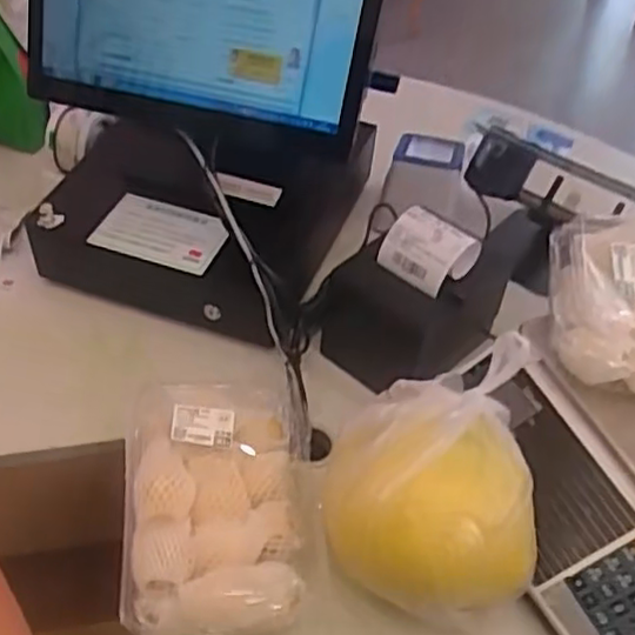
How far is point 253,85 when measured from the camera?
2.461ft

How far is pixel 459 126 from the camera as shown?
3.617ft

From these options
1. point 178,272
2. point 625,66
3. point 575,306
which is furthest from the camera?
point 625,66

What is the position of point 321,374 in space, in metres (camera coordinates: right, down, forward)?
(0.002, 0.066, 0.870)

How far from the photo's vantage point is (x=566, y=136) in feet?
3.63

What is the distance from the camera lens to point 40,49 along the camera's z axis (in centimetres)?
73.4

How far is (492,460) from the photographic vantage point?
61.0 centimetres

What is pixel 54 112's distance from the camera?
905 millimetres

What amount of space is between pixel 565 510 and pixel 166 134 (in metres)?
0.53

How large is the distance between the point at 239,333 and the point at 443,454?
0.34 m

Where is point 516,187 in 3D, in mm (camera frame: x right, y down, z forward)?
(229, -149, 958)

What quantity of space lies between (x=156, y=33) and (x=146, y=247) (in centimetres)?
21.7

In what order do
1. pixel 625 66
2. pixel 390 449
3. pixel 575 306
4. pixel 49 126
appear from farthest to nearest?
pixel 625 66 → pixel 49 126 → pixel 575 306 → pixel 390 449

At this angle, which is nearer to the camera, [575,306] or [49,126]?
[575,306]

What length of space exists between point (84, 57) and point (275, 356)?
0.36 m

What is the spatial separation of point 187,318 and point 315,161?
8.89 inches

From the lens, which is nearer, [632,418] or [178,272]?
[632,418]

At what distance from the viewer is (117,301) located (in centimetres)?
89.2

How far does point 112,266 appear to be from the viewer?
84.5 centimetres

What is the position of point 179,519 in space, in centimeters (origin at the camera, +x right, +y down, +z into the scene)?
(-12.5, 18.1, 66.3)

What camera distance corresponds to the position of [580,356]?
683 mm

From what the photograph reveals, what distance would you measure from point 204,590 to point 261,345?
326 millimetres

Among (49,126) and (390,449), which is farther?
(49,126)
